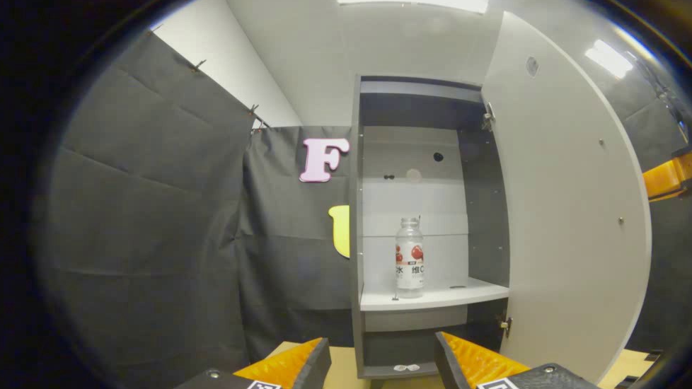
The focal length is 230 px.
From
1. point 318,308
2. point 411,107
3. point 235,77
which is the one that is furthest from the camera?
point 235,77

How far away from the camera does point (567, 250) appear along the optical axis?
8.77 inches

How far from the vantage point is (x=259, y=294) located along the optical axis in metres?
1.071

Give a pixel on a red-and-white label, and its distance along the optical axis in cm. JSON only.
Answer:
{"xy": [410, 257], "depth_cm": 47.5}

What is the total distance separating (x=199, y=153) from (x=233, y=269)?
723mm

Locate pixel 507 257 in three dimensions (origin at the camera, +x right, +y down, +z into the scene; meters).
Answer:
(0.388, 0.164, 0.423)

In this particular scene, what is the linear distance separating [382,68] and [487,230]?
287.2 centimetres

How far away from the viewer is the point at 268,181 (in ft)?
4.453

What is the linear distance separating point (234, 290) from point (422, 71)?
3305mm

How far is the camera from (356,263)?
438 millimetres

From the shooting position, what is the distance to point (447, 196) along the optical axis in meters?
0.751

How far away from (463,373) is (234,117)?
1.644 metres

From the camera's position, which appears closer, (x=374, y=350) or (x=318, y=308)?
(x=374, y=350)

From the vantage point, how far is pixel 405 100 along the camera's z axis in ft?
2.063

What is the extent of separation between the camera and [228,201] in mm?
1193

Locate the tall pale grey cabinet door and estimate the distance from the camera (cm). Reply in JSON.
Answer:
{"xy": [564, 203], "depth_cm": 24.2}

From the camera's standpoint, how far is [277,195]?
132.1cm

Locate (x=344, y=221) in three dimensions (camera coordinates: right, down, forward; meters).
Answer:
(-0.011, 0.174, 1.271)

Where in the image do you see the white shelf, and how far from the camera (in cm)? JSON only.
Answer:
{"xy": [434, 295], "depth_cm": 45.5}

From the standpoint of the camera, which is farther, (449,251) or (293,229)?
(293,229)
